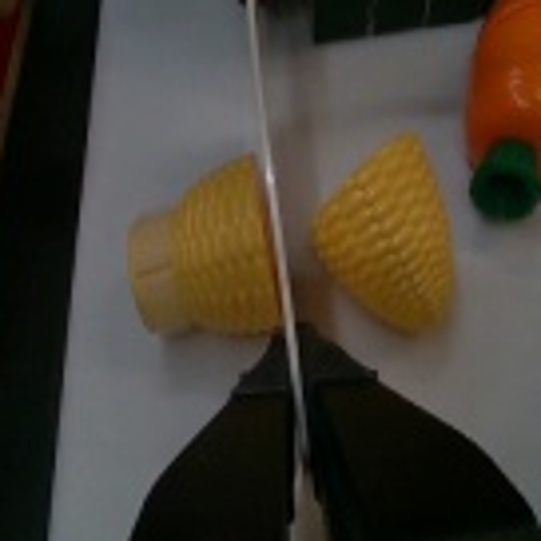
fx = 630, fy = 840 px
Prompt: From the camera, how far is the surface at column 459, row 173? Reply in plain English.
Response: Looking through the camera, the surface at column 459, row 173 is about 223 millimetres away.

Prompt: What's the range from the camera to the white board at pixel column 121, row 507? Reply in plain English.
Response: From the lens, the white board at pixel column 121, row 507 is about 178 millimetres away.

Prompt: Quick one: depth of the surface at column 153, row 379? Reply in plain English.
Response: The photo places the surface at column 153, row 379 at a depth of 193 millimetres.

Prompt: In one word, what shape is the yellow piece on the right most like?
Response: Cone

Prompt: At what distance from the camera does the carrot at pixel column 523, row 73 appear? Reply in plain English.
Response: As far as I can tell, the carrot at pixel column 523, row 73 is 202 millimetres from the camera.

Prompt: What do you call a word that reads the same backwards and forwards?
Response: A palindrome

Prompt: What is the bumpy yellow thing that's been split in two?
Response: A toy corn cob

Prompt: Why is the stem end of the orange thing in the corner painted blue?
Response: It's green, not blue.

